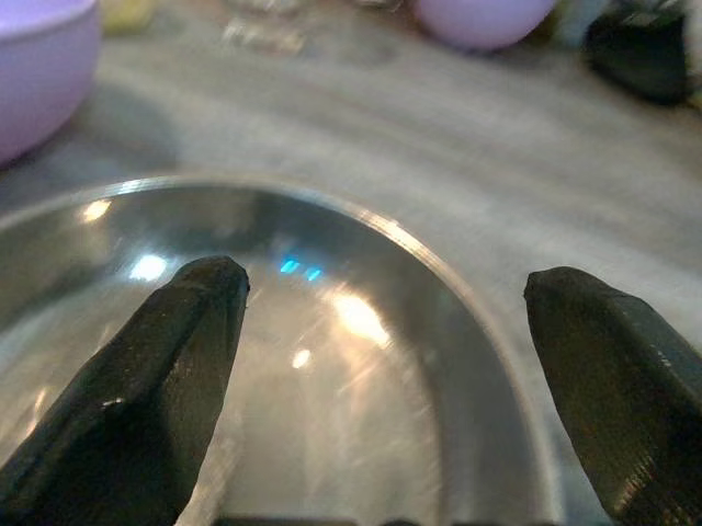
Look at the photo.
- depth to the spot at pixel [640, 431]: 6.3 centimeters
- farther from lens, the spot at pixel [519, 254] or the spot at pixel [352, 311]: The spot at pixel [519, 254]
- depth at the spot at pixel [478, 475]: 11.5 centimeters
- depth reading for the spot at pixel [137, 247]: 14.1 centimeters
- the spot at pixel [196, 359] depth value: 7.0 centimeters
